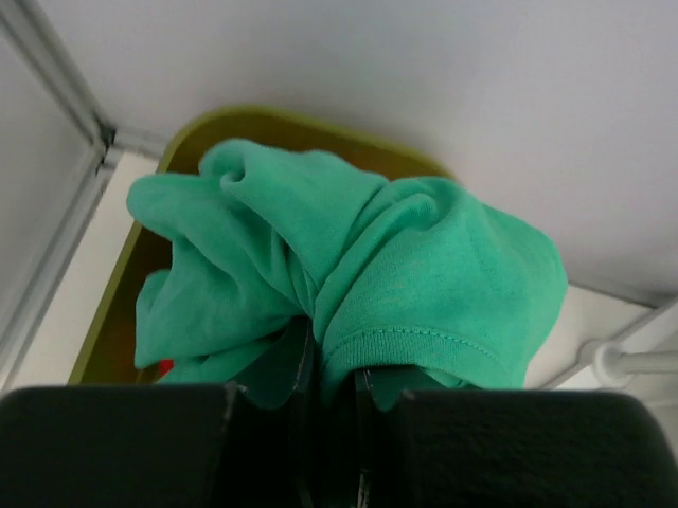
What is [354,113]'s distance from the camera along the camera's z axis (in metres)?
0.399

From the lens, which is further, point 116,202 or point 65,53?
point 116,202

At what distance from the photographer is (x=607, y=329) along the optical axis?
554 millimetres

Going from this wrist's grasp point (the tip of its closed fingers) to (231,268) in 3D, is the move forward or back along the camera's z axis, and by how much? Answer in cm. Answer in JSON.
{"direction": "back", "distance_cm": 2.0}

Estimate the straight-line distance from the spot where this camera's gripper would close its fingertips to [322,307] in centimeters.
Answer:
4.2

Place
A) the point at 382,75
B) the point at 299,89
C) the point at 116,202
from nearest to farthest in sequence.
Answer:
1. the point at 382,75
2. the point at 299,89
3. the point at 116,202

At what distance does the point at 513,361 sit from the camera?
109 millimetres

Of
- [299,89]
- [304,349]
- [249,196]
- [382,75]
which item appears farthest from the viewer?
[299,89]

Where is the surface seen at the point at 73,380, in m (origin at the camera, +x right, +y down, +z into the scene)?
(-0.189, 0.085, 0.290)

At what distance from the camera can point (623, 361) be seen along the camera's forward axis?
0.486 m

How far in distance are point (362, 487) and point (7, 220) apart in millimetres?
521

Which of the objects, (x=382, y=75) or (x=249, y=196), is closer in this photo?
(x=249, y=196)

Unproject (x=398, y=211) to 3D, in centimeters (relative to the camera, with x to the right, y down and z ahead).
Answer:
(1.6, -1.4, 11.8)

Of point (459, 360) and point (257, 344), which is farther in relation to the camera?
point (257, 344)

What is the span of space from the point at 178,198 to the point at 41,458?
120mm

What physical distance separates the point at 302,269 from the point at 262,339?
0.031m

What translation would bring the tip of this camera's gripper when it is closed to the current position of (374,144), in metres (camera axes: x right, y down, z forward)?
(0.032, -0.125, 0.235)

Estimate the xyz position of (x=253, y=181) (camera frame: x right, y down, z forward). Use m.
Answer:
(-0.026, -0.023, 0.121)

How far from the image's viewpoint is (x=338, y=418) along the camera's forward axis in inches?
3.53

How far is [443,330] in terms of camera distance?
10.0cm

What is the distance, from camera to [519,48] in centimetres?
29.1

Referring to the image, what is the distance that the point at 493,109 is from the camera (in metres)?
0.351

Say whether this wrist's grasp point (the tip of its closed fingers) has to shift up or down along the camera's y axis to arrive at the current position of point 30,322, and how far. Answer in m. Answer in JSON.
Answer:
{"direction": "down", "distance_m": 0.052}

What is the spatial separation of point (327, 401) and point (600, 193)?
432 mm

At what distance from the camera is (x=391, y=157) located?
393mm

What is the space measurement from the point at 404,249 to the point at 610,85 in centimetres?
29.3

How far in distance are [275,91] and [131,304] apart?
0.233m
